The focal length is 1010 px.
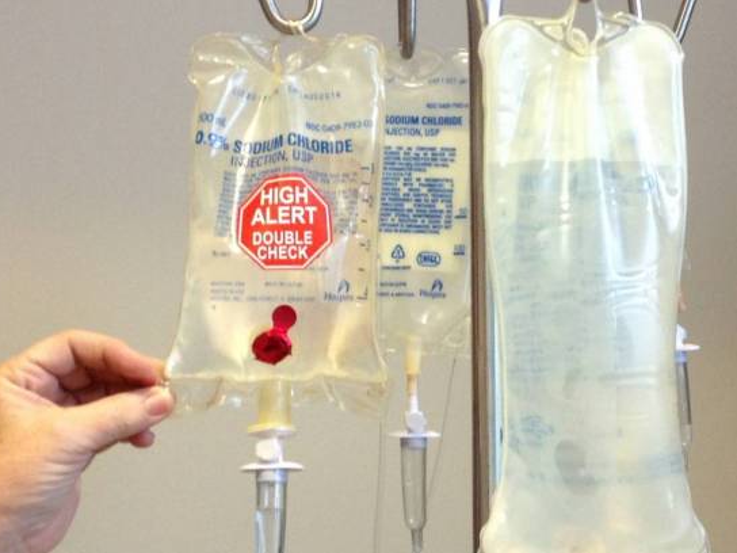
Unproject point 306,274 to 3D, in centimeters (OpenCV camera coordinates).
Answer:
(-4, 0, 71)

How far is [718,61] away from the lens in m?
1.65

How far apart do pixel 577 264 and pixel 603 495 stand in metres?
0.14

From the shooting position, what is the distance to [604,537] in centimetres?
62

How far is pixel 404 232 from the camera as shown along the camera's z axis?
2.80 ft

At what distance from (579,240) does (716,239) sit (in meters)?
1.08

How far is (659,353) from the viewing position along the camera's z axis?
0.64m

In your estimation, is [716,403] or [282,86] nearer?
[282,86]

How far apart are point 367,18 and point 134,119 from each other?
397mm

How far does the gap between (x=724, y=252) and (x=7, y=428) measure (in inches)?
47.1

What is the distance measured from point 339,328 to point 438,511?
914 mm

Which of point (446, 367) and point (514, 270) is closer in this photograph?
point (514, 270)

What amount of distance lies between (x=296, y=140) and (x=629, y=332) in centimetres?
27

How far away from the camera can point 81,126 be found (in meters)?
1.51

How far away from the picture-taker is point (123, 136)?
1515mm

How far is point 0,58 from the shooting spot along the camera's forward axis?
1.49 meters

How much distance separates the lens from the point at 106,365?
0.89 meters

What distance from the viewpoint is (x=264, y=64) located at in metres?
0.76

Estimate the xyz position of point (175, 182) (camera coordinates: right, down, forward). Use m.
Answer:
(-0.29, -0.14, 1.52)

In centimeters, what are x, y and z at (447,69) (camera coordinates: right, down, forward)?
(7, -18, 88)

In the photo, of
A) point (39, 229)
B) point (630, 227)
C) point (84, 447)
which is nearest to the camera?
point (630, 227)

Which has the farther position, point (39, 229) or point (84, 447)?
point (39, 229)

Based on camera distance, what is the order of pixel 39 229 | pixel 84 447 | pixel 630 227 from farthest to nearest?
1. pixel 39 229
2. pixel 84 447
3. pixel 630 227
